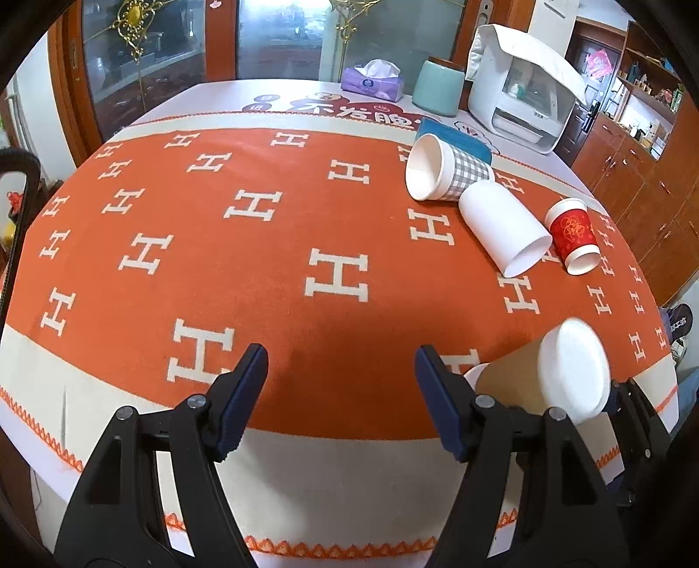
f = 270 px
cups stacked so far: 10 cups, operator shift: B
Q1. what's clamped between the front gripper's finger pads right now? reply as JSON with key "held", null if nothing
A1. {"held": null}

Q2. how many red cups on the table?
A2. There is one red cup.

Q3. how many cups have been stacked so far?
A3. 10 cups have been stacked so far.

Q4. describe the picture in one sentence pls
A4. An open black gripper faces a round table with an orange and cream cloth patterned with H shapes, with several cups on the right and a tissue box, a teal canister and a white appliance at the back.

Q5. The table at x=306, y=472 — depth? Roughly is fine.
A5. 125 millimetres.

